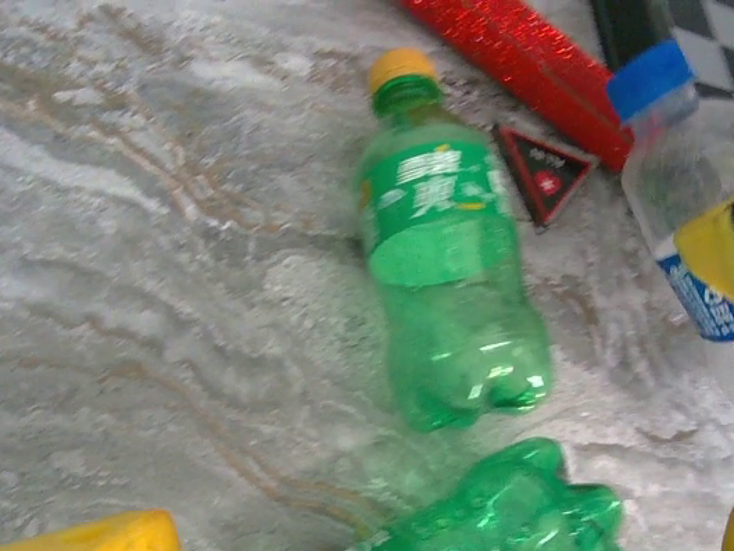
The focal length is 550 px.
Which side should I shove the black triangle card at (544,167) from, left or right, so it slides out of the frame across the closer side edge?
left

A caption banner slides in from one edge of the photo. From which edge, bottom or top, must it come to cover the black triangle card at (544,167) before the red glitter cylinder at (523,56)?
bottom

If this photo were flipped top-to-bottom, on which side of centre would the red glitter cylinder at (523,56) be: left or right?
right

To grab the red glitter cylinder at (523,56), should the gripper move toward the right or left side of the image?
right

